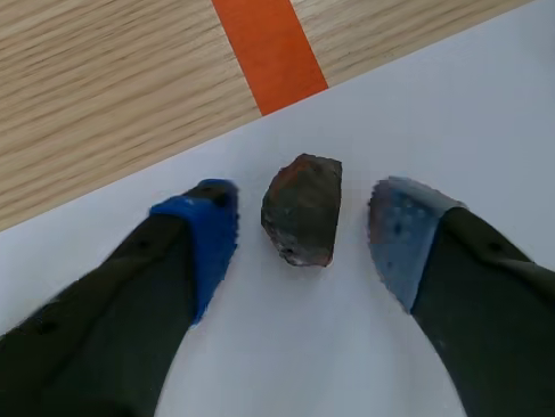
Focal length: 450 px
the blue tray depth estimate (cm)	no blue tray in view
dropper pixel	not in this picture
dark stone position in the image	(301, 210)
